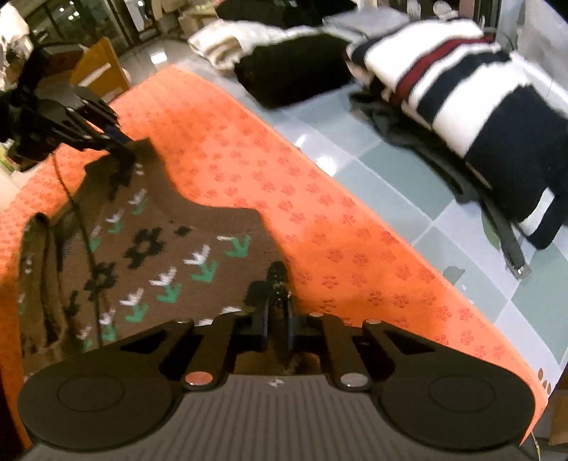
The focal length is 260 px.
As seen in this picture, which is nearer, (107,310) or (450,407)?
(450,407)

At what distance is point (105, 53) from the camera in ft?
1.991

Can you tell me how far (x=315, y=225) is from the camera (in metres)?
0.212

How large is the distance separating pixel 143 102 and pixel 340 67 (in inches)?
13.74

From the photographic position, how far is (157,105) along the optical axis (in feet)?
1.211

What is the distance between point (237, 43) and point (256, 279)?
1.200 feet

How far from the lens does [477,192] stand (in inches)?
7.13

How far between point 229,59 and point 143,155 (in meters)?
0.210

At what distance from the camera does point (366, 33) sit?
0.265 meters

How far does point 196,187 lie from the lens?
25.6 centimetres

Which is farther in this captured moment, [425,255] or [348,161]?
[348,161]

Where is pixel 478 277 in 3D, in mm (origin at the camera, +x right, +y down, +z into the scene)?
(161, 30, 165)

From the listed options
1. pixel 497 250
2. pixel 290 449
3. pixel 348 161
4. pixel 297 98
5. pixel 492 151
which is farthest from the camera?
pixel 297 98

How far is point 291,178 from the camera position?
0.239 metres

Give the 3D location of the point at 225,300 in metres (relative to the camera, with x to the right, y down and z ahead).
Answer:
(-0.037, 0.043, 0.180)

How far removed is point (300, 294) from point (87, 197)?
292mm

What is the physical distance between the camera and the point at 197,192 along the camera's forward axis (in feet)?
0.827

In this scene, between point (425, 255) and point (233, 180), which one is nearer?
point (425, 255)

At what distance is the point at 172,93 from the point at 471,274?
486 mm

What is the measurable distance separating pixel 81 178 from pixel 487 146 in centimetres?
50.0

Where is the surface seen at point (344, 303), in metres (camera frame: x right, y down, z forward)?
(0.047, 0.045, 0.178)

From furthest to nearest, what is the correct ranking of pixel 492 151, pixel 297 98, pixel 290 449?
pixel 297 98 → pixel 492 151 → pixel 290 449

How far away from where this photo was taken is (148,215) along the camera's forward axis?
9.10 inches
